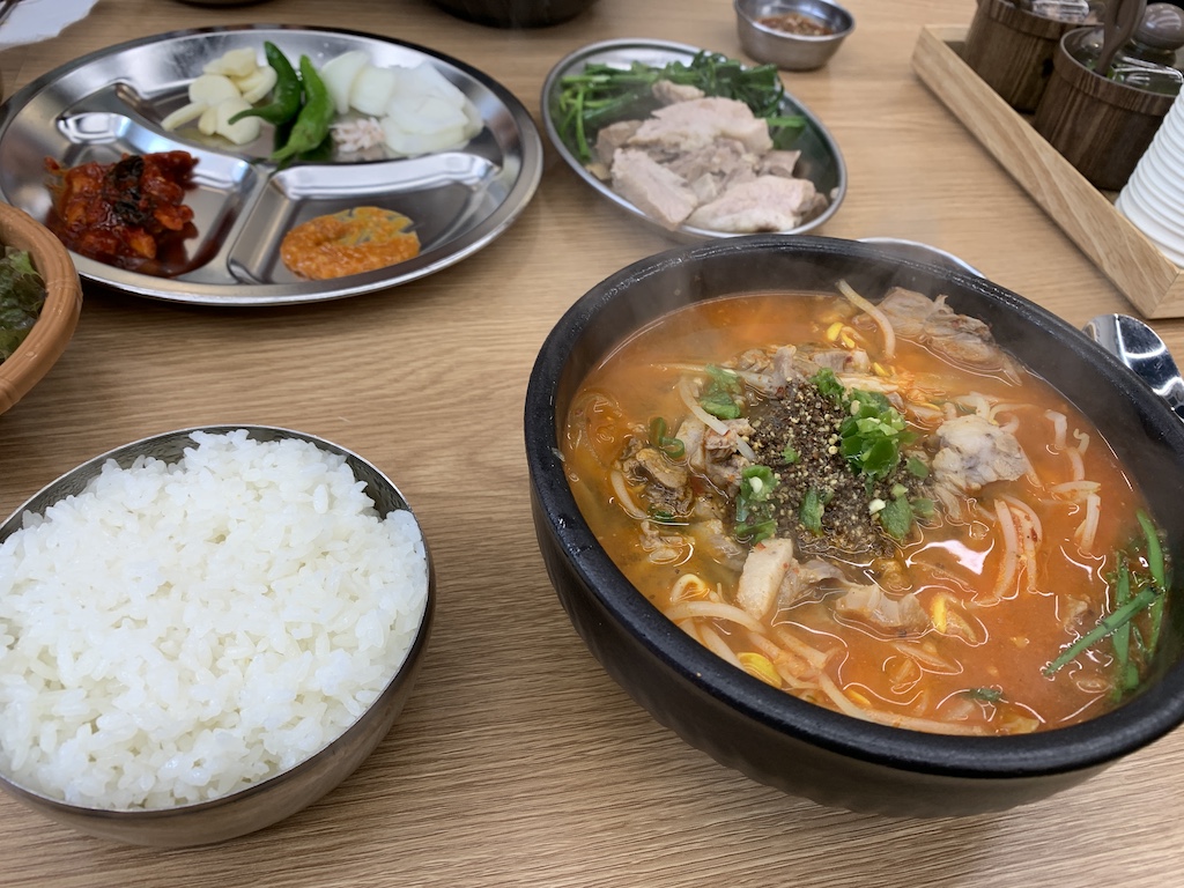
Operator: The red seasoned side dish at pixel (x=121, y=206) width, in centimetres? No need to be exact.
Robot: Roughly 6 cm.
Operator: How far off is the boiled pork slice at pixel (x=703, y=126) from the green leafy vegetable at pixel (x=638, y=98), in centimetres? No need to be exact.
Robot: Roughly 5 cm in a straight line.
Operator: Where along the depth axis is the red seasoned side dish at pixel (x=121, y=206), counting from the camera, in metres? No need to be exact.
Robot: The camera is 0.44 m from the red seasoned side dish at pixel (x=121, y=206).
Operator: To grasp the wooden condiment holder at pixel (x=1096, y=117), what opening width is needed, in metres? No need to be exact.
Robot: The wooden condiment holder at pixel (x=1096, y=117): about 0.07 m.
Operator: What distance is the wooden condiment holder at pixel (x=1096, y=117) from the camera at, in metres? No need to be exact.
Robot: Approximately 0.50 m.
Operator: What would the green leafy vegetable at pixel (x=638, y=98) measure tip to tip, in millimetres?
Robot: 120 mm, roughly.
